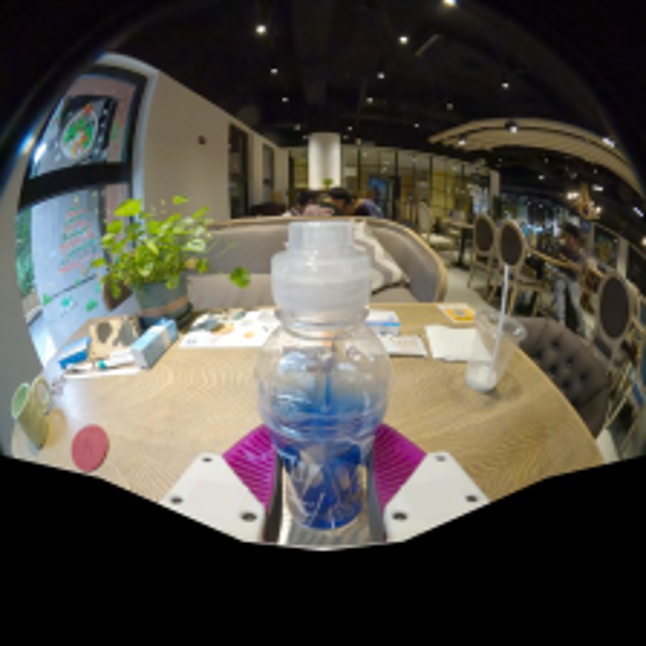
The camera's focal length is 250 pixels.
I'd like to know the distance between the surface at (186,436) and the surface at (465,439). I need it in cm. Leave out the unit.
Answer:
35.1
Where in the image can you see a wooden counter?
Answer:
(174,405)
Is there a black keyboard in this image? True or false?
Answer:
False
